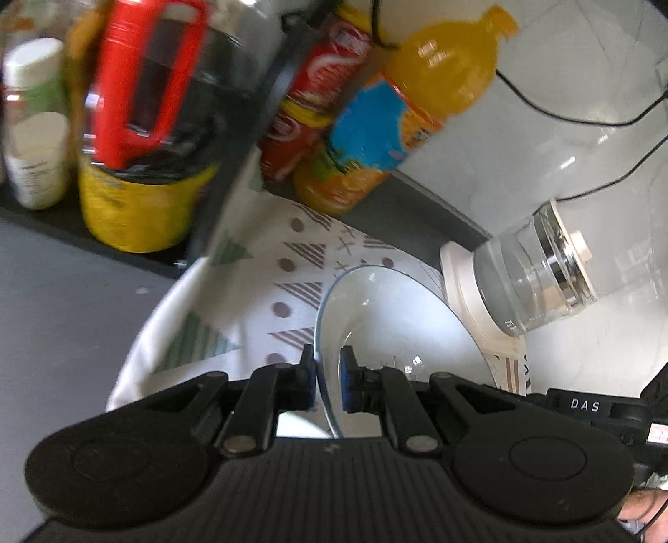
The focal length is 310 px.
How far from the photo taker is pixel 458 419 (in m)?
0.070

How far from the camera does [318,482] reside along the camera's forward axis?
49 millimetres

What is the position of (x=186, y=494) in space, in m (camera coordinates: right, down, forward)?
(-0.026, 0.038, 0.041)

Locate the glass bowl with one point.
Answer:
(401,326)

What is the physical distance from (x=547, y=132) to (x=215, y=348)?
0.446 metres

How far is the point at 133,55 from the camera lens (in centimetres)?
7.9

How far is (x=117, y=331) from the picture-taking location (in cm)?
18.3

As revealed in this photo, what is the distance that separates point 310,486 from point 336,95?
279 mm

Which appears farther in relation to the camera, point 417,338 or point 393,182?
point 393,182

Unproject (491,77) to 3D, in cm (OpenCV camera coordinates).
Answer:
(13.5, -17.1, 19.6)

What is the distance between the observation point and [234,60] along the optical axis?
0.115 metres

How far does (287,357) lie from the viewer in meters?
0.248

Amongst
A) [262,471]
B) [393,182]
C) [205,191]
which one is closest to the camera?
[262,471]

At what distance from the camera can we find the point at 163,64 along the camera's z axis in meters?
0.097

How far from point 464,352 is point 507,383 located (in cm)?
33.3

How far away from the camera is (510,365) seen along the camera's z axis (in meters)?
0.457

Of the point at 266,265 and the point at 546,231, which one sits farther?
the point at 546,231

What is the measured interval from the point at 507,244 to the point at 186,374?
1.241 feet
